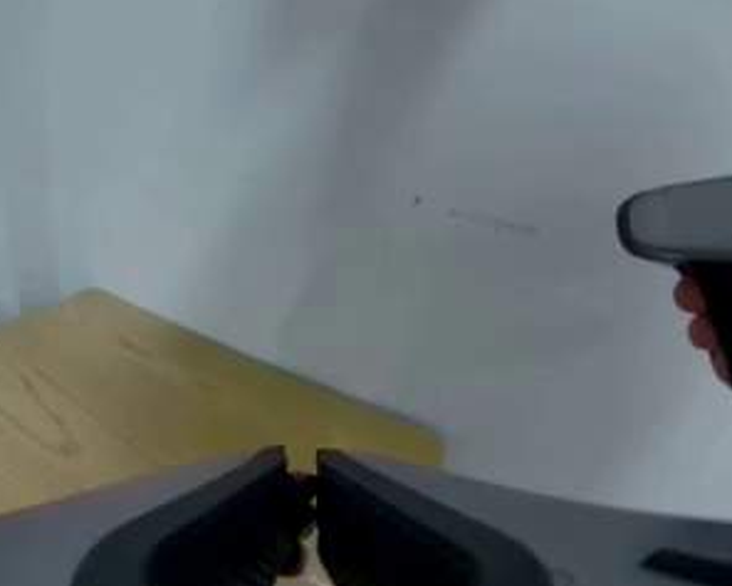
Please estimate how far the spot at (35, 124) lies from the spot at (50, 92). In cm, please. Digits only.
Answer:
6.0
Please estimate how far the spot at (379, 28) lies from the spot at (379, 194). In cm, please. Digits only.
Answer:
17.7
Please estimate how far the spot at (325, 199) lies from the spot at (337, 21). In cm, please. Digits only.
Answer:
19.8
i need the depth for the spot at (129, 181)
In cm, please. Digits only.
Answer:
45.9
I want the depth gap: how far behind the spot at (337, 21) is the spot at (50, 92)? In cm, please. Digits only.
Answer:
8.4
